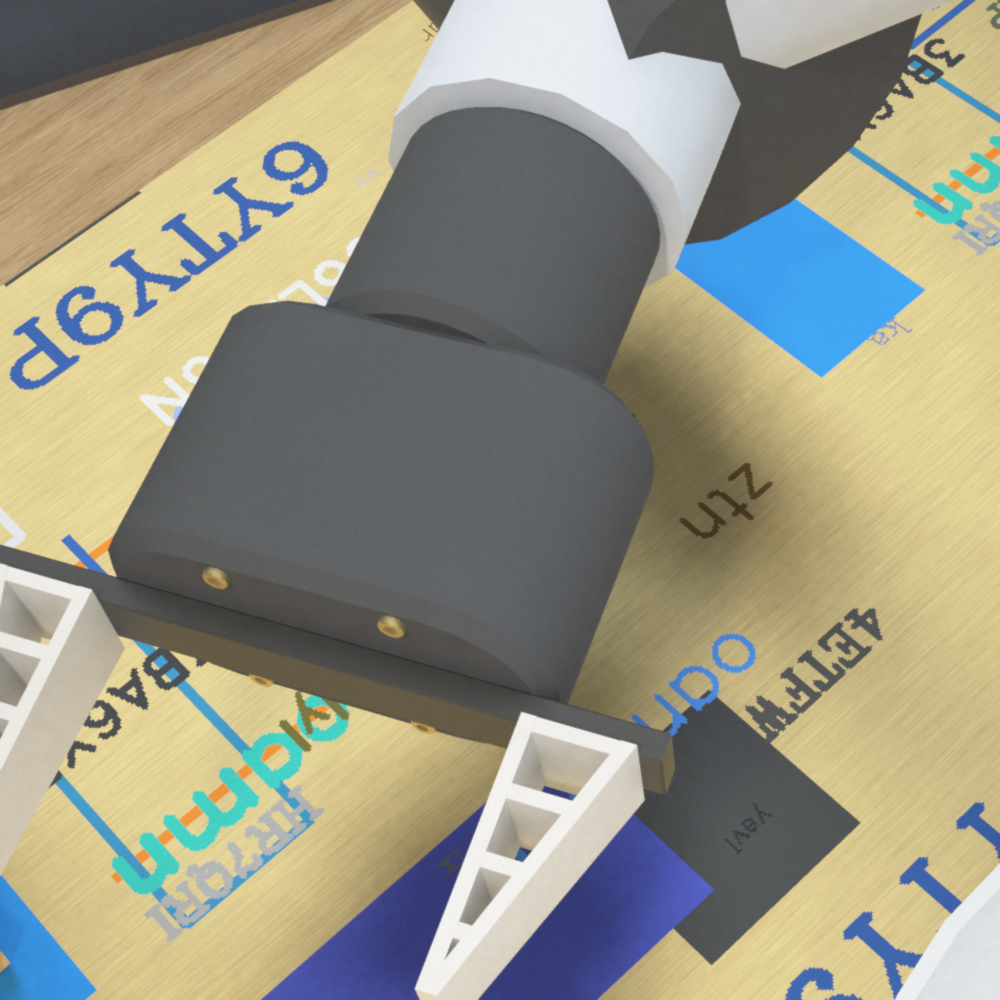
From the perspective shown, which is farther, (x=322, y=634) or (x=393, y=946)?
(x=393, y=946)

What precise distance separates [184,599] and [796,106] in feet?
0.58

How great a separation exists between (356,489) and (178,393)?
19.5 cm

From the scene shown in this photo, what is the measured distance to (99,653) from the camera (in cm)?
37.5

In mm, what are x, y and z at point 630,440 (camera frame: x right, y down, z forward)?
(24, -11, 368)

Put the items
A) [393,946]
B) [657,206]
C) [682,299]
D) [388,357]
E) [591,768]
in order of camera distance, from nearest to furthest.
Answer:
[591,768]
[388,357]
[657,206]
[393,946]
[682,299]

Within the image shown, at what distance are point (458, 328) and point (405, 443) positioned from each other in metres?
0.03

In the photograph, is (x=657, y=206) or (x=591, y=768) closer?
(x=591, y=768)

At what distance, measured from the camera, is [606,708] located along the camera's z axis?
0.47 meters

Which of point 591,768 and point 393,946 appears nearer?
point 591,768

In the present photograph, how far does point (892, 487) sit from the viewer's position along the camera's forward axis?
0.50 m

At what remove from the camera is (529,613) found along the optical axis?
1.131 ft

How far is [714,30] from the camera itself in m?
0.41

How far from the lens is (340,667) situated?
1.169 ft

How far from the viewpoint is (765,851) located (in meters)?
0.45

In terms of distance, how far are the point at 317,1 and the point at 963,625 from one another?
150.8cm

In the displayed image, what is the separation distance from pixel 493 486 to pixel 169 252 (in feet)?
0.80

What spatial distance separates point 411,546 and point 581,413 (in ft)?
0.14

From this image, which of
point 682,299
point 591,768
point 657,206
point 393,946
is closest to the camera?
point 591,768

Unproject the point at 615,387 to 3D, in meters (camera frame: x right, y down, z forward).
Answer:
(0.030, -0.030, 0.526)

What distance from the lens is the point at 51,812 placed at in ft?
1.55

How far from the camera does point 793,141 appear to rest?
45.0cm

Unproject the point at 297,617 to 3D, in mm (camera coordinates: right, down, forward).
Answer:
(-36, 21, 359)
